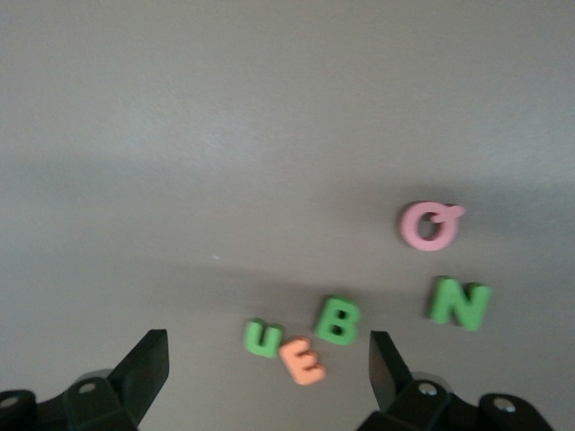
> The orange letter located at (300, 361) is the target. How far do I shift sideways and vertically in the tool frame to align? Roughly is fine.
right by 17 mm and down by 46 mm
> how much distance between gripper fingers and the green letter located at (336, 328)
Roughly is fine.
around 93 mm
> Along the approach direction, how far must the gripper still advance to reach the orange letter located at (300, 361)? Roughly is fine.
around 80 mm
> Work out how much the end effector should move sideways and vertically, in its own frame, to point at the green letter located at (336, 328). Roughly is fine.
right by 43 mm and down by 22 mm
